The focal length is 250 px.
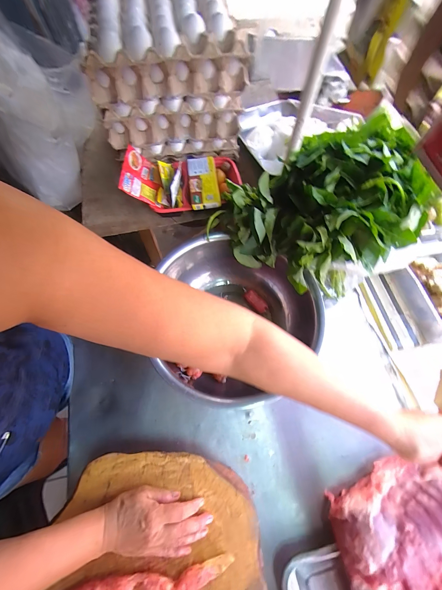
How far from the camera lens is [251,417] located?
562 mm

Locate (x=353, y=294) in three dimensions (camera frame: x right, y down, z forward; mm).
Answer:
(344, -1, 659)

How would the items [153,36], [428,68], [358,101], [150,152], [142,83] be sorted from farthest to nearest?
[358,101]
[150,152]
[142,83]
[153,36]
[428,68]

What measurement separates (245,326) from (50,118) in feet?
2.21

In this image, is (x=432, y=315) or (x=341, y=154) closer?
(x=341, y=154)

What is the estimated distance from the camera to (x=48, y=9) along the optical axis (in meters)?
0.67

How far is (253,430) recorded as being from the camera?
554 mm

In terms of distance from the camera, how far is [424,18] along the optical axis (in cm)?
17.5

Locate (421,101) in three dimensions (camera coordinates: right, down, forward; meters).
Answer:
(0.157, -0.151, 0.198)

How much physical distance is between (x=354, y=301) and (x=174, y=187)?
20.73 inches

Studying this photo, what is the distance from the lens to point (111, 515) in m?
0.39

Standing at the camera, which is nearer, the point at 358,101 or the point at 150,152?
the point at 150,152

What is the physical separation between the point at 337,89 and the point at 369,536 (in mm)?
1129

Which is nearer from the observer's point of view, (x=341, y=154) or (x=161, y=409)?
(x=341, y=154)

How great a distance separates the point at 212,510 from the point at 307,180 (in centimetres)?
61.4

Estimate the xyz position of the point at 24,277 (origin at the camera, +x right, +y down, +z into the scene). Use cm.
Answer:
(-12.2, -1.1, 15.8)

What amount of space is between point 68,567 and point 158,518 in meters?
0.12

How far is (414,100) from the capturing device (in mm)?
202

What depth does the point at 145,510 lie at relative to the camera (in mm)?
388

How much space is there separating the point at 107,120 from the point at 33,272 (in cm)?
50.1

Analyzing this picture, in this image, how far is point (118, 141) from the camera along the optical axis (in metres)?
0.56

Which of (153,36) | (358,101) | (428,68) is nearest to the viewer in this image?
(428,68)

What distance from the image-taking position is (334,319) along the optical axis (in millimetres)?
684
